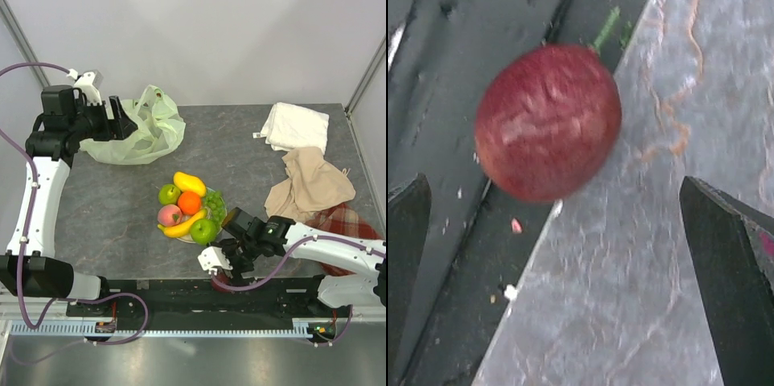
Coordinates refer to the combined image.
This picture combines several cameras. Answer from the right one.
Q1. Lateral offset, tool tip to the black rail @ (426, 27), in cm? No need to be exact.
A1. left 6

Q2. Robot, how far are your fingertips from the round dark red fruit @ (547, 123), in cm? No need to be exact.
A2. 3

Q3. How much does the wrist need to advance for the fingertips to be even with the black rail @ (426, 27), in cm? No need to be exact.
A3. 8

